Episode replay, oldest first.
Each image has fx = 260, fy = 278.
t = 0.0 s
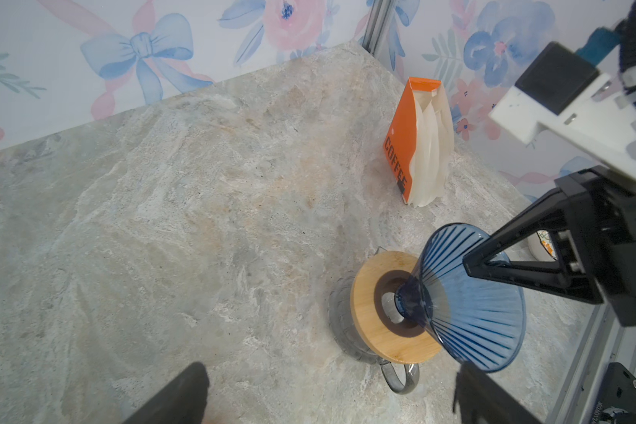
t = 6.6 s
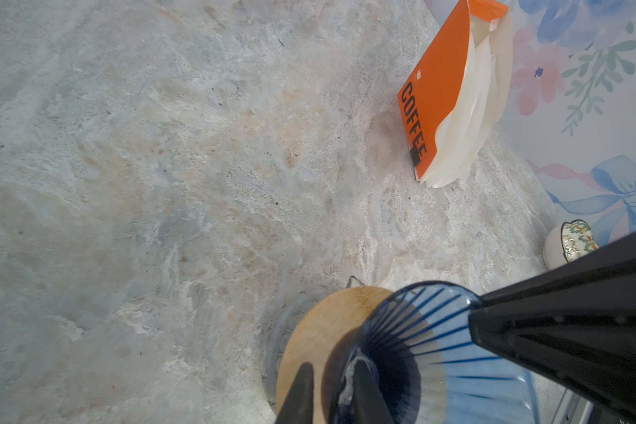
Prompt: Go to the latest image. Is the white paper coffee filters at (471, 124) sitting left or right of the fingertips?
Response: right

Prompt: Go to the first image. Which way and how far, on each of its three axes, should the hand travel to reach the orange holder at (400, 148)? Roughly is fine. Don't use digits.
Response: twelve centimetres to the right, zero centimetres up, thirty-eight centimetres forward

